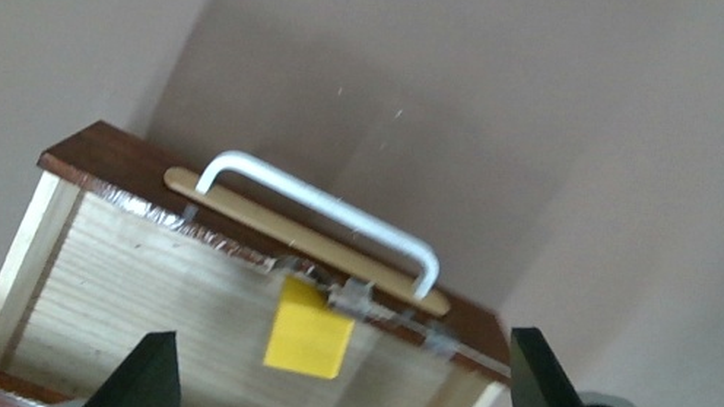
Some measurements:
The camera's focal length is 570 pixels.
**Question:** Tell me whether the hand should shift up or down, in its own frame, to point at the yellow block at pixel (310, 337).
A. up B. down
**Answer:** B.

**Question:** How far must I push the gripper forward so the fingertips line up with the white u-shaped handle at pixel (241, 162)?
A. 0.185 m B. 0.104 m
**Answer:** A.

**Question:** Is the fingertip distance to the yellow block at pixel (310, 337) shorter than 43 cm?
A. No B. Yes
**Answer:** B.

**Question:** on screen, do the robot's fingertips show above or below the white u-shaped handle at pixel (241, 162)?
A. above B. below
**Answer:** B.

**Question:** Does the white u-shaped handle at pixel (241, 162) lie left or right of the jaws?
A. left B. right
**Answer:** A.

